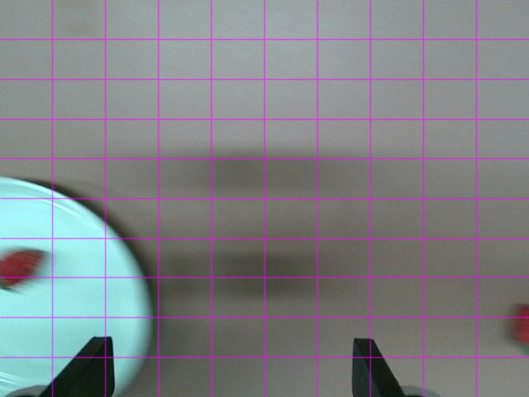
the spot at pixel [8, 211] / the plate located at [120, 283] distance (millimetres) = 98
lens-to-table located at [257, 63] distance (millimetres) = 281
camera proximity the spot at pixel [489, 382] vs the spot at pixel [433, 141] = spot at pixel [433, 141]
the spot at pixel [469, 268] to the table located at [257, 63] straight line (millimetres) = 228
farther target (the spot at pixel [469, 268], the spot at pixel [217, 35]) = spot at pixel [469, 268]
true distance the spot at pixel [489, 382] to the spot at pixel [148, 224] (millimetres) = 315
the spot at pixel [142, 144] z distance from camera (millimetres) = 293
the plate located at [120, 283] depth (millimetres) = 307
